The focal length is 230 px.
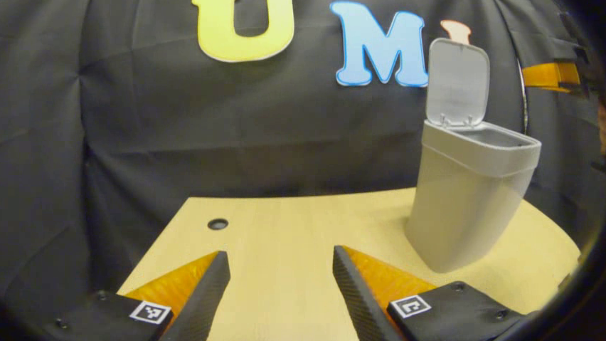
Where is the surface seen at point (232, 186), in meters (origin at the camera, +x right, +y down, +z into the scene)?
(-0.231, 0.061, 0.722)

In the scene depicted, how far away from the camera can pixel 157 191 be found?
2.292 ft

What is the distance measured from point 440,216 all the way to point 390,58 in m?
0.552

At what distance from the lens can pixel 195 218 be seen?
1.907ft

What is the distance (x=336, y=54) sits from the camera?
59.1 cm

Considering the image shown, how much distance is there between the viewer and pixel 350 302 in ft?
0.345

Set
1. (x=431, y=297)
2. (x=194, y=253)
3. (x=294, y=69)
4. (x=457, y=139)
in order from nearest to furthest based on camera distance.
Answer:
(x=431, y=297), (x=457, y=139), (x=194, y=253), (x=294, y=69)

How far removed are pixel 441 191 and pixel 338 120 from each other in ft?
1.323

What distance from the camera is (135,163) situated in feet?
2.109

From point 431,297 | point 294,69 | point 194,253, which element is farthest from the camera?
point 294,69

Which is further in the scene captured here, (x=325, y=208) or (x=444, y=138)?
(x=325, y=208)

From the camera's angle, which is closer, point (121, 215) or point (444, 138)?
point (444, 138)

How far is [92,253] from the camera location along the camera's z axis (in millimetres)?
623

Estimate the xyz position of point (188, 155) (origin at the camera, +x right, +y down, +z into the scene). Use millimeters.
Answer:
(-363, -50, 660)

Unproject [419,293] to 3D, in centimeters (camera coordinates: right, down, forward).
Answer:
(5.4, 6.3, 7.8)

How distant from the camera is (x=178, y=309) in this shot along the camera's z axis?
7.2 centimetres

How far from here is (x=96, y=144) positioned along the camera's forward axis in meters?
0.586

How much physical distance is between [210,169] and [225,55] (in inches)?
16.17

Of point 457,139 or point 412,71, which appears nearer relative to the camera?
point 457,139

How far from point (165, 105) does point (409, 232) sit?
2.615ft

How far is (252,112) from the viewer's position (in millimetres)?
633

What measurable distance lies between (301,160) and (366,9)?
611mm

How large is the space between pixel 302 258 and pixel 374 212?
0.898 feet
